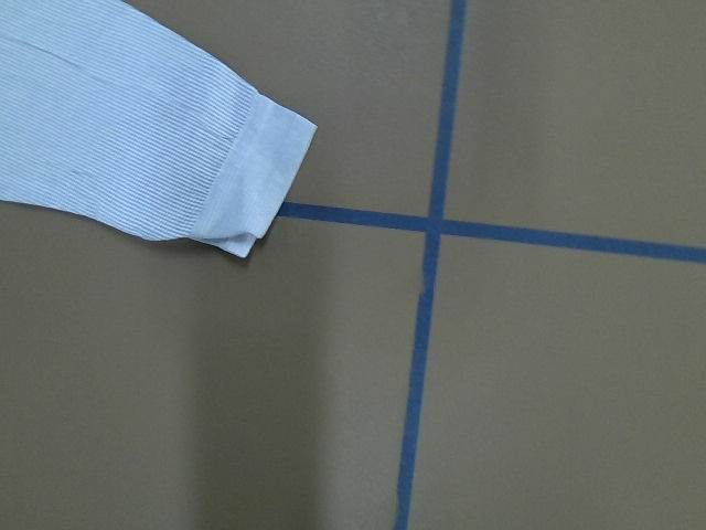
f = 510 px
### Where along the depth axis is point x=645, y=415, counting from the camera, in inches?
It's about 13.4 inches away.

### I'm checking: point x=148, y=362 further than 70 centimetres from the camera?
no

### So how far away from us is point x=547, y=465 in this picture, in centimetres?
I'd say 34.3 centimetres.

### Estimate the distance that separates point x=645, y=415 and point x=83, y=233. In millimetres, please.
It's about 399 millimetres.

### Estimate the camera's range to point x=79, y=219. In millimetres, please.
It's about 348 millimetres away.

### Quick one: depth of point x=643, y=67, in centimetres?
33.5 centimetres.

